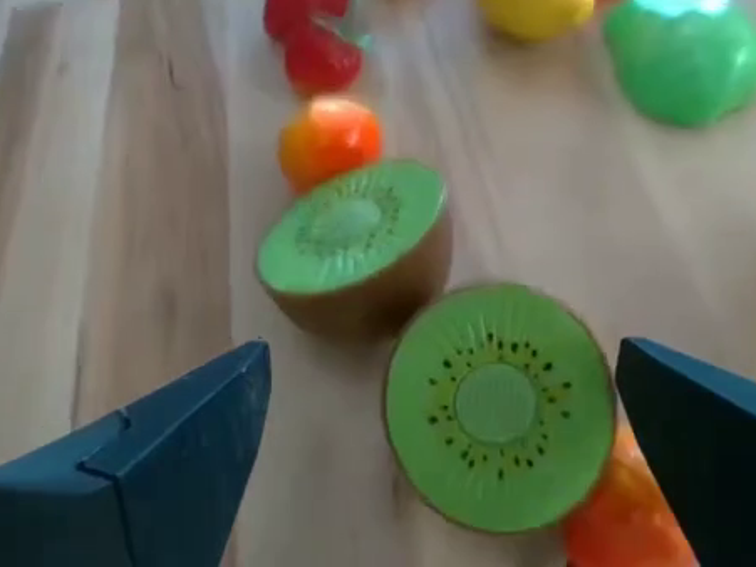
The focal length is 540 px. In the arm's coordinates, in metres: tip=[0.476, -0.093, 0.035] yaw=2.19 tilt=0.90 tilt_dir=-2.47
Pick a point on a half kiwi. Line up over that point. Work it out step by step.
Half kiwi: pixel (498, 388)
Going straight down, the gripper lands at: (454, 364)
Offset right in the picture: about 0.009 m
Offset up in the picture: about -0.004 m
Picture right, in the arm's axes = (cos(yaw), sin(yaw)) = (cos(2.19), sin(2.19)) = (-0.580, 0.814)
Picture up, in the arm's axes = (-sin(yaw), cos(yaw)) = (-0.814, -0.580)
Move = offset right * picture right + offset up * picture up = 0.009 * (-0.580, 0.814) + (-0.004) * (-0.814, -0.580) = (-0.002, 0.010) m
New position = tip + move = (0.476, -0.093) + (-0.002, 0.010) = (0.474, -0.083) m
Length of the move = sqrt((-0.002)^2 + 0.010^2) = 0.010 m
Lined up before the move (within 0.02 m)? 0.010 < 0.02, so yes
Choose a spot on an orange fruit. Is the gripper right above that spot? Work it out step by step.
Orange fruit: pixel (331, 138)
Going straight down, the gripper lands at: (454, 364)
Offset right in the picture: about -0.032 m
Offset up in the picture: about 0.072 m
Picture right, in the arm's axes = (cos(yaw), sin(yaw)) = (cos(2.19), sin(2.19)) = (-0.580, 0.814)
Picture up, in the arm's axes = (-sin(yaw), cos(yaw)) = (-0.814, -0.580)
Move = offset right * picture right + offset up * picture up = -0.032 * (-0.580, 0.814) + 0.072 * (-0.814, -0.580) = (-0.040, -0.068) m
New position = tip + move = (0.476, -0.093) + (-0.040, -0.068) = (0.436, -0.161) m
Length of the move = sqrt((-0.040)^2 + (-0.068)^2) = 0.079 m
Lined up (within 0.02 m)? 0.079 >= 0.02, so no
